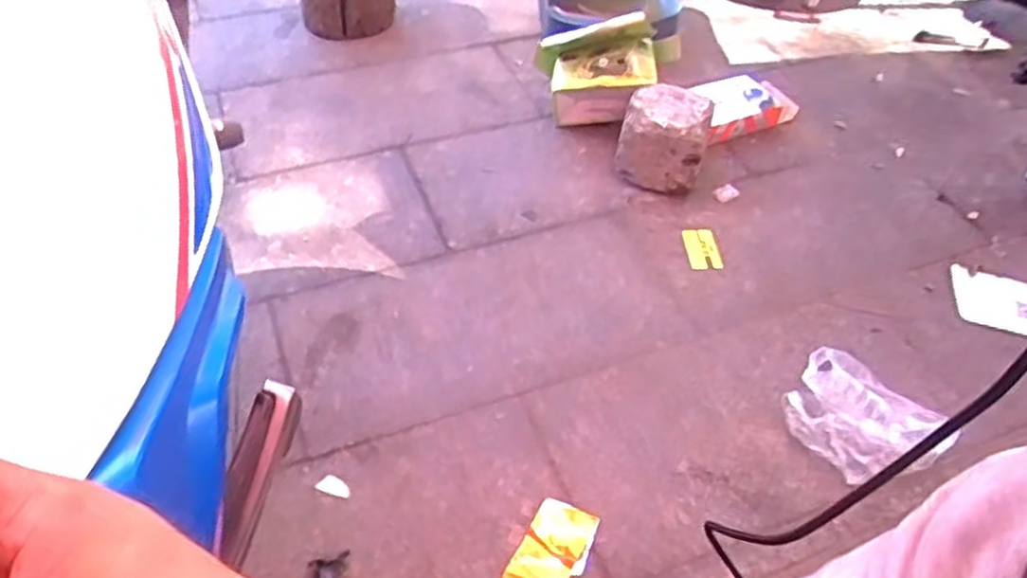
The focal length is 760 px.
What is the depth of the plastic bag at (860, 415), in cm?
106.6
